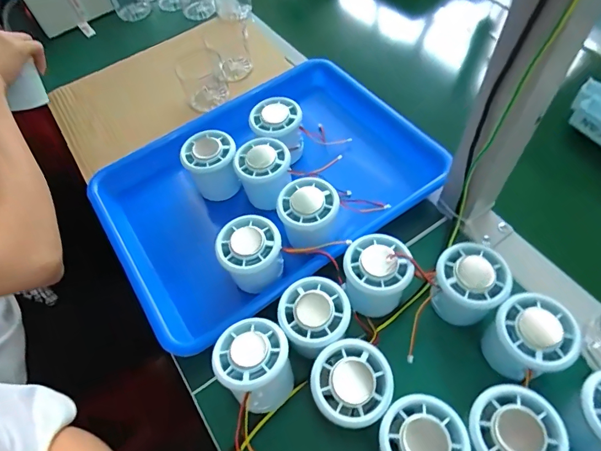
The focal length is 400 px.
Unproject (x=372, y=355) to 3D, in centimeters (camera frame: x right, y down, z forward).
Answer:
(5.2, 9.5, 29.2)

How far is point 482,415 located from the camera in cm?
26.9

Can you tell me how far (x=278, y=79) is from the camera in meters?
0.500

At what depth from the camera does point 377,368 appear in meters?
0.289

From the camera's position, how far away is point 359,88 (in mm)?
517

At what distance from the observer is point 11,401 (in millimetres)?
326

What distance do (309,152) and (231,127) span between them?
0.111 m

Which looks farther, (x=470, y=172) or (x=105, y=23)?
(x=105, y=23)

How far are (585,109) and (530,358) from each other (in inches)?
12.02

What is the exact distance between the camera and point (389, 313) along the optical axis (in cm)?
36.1

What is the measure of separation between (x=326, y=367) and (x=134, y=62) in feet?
1.748

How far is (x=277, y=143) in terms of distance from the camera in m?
0.407

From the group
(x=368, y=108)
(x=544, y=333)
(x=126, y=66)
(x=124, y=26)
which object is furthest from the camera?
(x=124, y=26)

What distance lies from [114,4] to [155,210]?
390mm

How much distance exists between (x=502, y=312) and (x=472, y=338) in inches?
2.41

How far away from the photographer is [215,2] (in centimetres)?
64.5

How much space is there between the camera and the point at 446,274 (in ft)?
1.083

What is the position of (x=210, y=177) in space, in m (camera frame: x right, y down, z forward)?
(-0.094, -0.050, 0.420)

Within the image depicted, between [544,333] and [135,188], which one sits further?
[135,188]

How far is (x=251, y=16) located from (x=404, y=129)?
0.321 m

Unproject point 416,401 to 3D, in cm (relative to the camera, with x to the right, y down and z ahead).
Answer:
(8.0, 12.1, 27.7)

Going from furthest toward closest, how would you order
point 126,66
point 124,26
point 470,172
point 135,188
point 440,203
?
point 124,26 > point 126,66 > point 135,188 > point 440,203 > point 470,172
